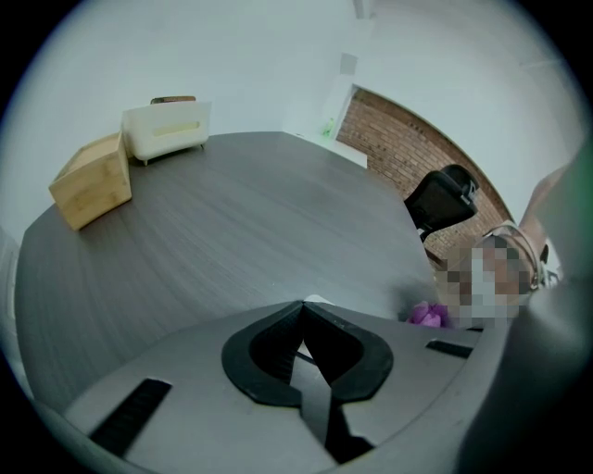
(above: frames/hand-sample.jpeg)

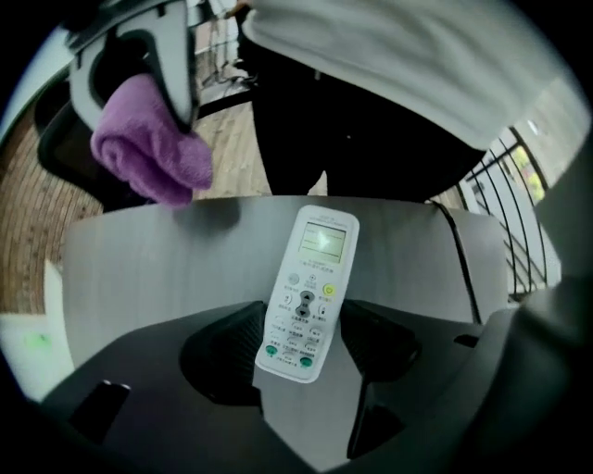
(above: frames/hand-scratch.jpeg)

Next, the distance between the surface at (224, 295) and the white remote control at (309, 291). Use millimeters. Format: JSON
{"result_mm": 75}
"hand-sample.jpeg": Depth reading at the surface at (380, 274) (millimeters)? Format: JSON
{"result_mm": 191}
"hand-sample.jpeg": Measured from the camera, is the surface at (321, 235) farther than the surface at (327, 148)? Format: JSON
{"result": false}
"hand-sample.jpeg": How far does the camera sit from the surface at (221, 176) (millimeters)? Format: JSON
{"result_mm": 241}
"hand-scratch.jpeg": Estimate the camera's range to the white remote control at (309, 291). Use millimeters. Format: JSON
{"result_mm": 92}
